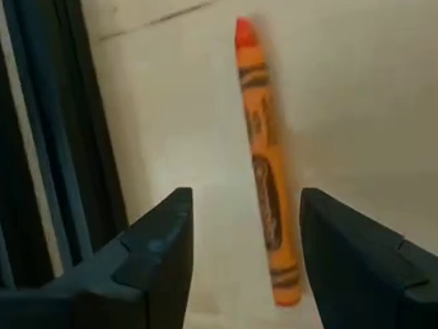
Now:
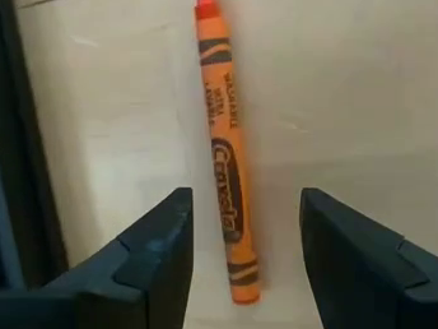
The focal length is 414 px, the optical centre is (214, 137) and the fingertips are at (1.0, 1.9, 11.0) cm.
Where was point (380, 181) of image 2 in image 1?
[410, 196]
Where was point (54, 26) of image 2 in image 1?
[120, 57]
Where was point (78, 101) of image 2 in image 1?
[141, 122]
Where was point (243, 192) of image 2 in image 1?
[282, 204]
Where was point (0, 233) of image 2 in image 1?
[80, 238]
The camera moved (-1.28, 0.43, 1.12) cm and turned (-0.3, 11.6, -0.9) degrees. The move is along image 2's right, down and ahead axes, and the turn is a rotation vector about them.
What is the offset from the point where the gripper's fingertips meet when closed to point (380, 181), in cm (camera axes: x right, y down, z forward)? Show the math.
Same point in image 1: (410, 196)
Lens distortion: small
Without the rotation = (410, 196) rotated by (0.3, -11.6, 0.9) degrees = (314, 192)
Parallax in x = 314 - 380 = -66 px
Pixels from centre = 314 - 214 = 100 px
Depth = (focal length · move right - pixels from centre · move ahead) / parallax = (414 · (-1.28) - 100 · 1.12) / (-66) = (-529.92 - 112) / (-66) = -641.92 / (-66) = 9.7 cm
Right of the camera = (x - centre x) · depth / focal length = (380 - 214) · 9.7 / 414 = 3.9 cm
Down from the camera = (y - centre y) · depth / focal length = (181 - 137) · 9.7 / 414 = 1.0 cm
Offset = (right, down, depth) - fingertips = (3.9, 1.0, 9.7) - (1.0, 1.9, 11.0) = (2.9, -0.9, -1.3) cm
Would closing now pinch that exact spot? maybe
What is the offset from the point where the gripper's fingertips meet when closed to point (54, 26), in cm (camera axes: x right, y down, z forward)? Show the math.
Same point in image 1: (120, 57)
Lens distortion: small
Without the rotation = (120, 57) rotated by (0.3, -11.6, 0.9) degrees = (28, 47)
Parallax in x = 28 - 54 = -26 px
Pixels from centre = 28 - 214 = -186 px
Depth = (focal length · move right - pixels from centre · move ahead) / parallax = (414 · (-1.28) - (-186) · 1.12) / (-26) = (-529.92 - (-208.32)) / (-26) = -321.6 / (-26) = 12.4 cm
Right of the camera = (x - centre x) · depth / focal length = (54 - 214) · 12.4 / 414 = -4.8 cm
Down from the camera = (y - centre y) · depth / focal length = (26 - 137) · 12.4 / 414 = -3.3 cm
Offset = (right, down, depth) - fingertips = (-4.8, -3.3, 12.4) - (1.0, 1.9, 11.0) = (-5.8, -5.2, 1.4) cm
Would closing now pinch that exact spot? no
